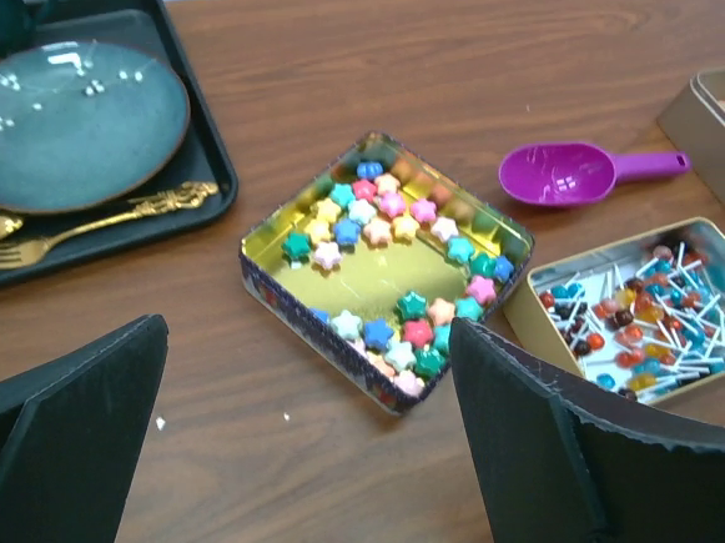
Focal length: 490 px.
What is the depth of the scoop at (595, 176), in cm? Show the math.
Actual size ~ 5.4 cm
Edge pixels: (595, 145), (595, 201)
Apparent size = 201 - 145 = 56 px
Depth = focal length * actual size / apparent size = 490 * 5.4 / 56 = 47.2 cm
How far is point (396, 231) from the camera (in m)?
0.42
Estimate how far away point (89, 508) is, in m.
0.10
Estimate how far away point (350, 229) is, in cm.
40.9
